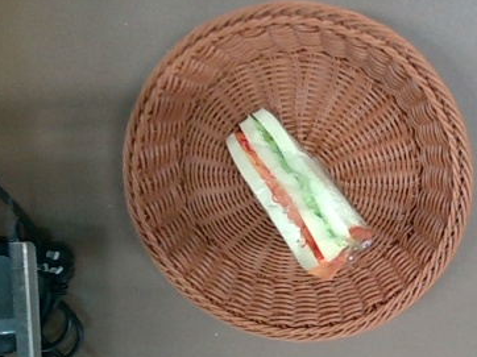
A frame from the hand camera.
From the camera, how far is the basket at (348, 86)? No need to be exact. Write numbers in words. forty-three centimetres
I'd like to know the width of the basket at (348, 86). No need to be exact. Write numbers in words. twenty-nine centimetres
